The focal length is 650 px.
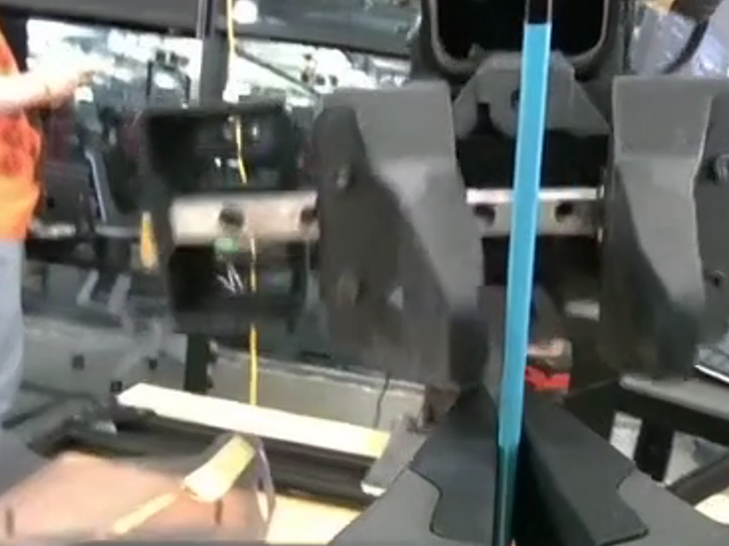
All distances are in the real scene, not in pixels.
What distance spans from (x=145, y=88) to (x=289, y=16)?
83.5 centimetres

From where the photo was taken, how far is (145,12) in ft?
10.713

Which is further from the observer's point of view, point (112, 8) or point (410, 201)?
point (112, 8)

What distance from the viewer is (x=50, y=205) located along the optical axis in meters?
2.153

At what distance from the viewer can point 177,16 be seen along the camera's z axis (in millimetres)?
3244

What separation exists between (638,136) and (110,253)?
2.076 metres

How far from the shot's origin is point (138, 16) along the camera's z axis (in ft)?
10.751

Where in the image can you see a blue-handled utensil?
[527, 235]

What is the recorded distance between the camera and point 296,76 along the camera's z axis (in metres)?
3.502

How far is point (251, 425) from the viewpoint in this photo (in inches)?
27.16

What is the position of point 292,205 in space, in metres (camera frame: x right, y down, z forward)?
(-0.017, -0.016, 0.162)

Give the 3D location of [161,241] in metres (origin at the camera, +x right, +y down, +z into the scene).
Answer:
(-0.049, -0.008, 0.164)

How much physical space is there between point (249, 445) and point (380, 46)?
3.204 meters

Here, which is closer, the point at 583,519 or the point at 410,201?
the point at 583,519

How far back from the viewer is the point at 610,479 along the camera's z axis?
0.221 feet

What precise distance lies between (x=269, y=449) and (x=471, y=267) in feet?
1.884

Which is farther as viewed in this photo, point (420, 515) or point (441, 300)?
point (441, 300)

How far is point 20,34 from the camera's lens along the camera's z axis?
3.559 meters
